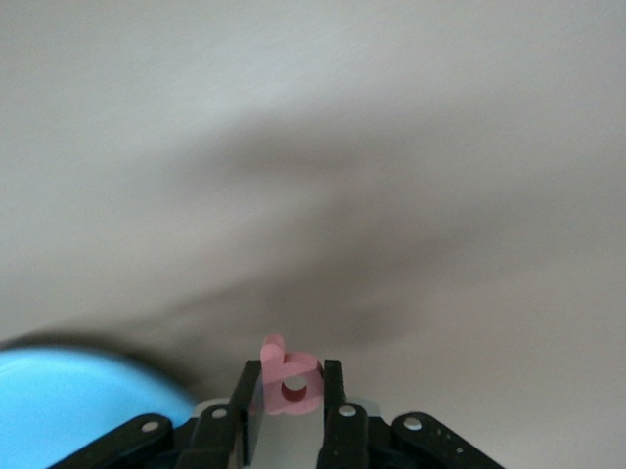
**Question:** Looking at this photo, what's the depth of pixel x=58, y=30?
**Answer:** around 6.9 inches

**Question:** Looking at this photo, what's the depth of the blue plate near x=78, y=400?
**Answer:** around 9.0 inches

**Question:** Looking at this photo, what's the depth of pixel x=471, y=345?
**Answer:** around 9.5 inches

